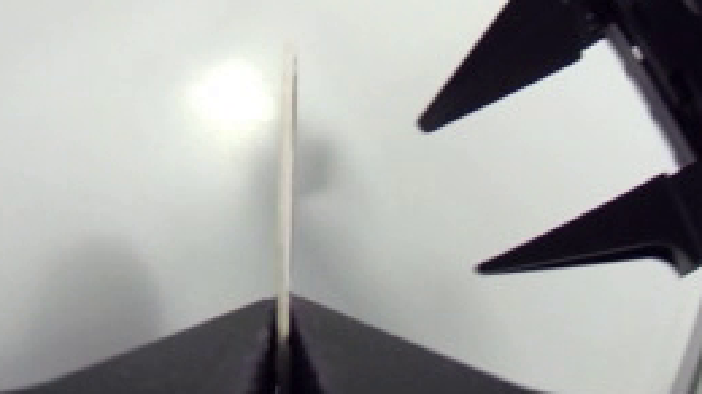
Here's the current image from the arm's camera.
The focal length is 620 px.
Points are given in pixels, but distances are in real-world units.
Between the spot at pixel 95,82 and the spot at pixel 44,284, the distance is 3 in.
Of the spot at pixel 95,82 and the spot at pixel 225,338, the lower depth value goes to the spot at pixel 225,338.
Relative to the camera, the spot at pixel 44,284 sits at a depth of 7 in.
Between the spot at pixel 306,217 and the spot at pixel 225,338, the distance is 6 in.
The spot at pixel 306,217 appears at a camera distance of 10 in.
